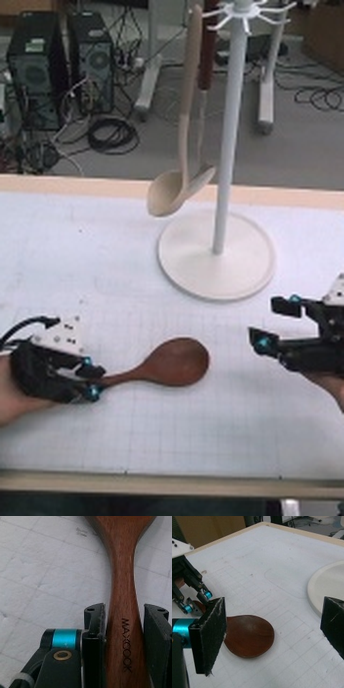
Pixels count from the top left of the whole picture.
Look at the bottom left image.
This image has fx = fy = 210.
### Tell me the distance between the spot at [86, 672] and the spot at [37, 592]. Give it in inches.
2.6 inches

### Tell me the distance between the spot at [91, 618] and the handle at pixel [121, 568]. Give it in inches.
1.3 inches

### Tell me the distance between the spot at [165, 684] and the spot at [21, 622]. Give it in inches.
3.1 inches

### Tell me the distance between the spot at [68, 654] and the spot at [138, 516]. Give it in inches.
3.7 inches

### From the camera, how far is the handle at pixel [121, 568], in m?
0.101 metres

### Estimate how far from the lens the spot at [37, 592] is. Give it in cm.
12.4 centimetres

